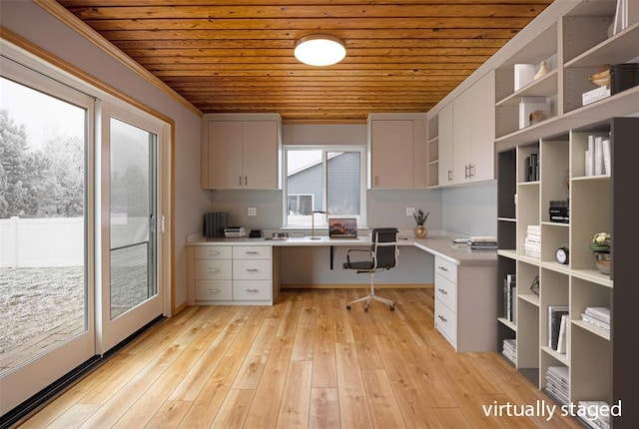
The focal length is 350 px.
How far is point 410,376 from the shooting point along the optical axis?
2.38 meters

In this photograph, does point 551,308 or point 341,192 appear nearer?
point 551,308

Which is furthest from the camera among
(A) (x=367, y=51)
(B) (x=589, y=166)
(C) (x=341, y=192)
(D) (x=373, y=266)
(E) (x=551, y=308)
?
(C) (x=341, y=192)

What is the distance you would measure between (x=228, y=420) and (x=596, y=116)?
8.74 feet

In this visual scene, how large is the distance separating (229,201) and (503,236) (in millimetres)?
3482

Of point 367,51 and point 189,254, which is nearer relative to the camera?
point 367,51

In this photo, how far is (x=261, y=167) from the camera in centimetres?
454

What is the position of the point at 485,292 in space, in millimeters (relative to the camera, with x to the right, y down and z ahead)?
(1306, 616, 2771)

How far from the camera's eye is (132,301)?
307 cm

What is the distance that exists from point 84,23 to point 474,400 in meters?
3.39

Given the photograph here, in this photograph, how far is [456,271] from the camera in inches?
109

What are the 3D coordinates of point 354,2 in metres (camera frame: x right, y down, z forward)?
(0.21, -1.29, 2.14)

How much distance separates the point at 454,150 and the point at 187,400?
3.20 meters

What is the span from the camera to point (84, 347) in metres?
2.47

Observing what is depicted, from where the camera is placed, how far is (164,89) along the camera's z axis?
3.45m

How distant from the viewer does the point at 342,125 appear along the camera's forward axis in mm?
4992

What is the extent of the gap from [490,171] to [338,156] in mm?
2506

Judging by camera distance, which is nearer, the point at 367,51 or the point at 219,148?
the point at 367,51

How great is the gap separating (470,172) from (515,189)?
0.63 metres

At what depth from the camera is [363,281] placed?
497 centimetres

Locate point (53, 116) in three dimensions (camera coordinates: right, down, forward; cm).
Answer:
(-168, -62, 222)

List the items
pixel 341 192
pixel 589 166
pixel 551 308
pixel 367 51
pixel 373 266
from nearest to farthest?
pixel 589 166 < pixel 551 308 < pixel 367 51 < pixel 373 266 < pixel 341 192

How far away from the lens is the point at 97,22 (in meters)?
2.31
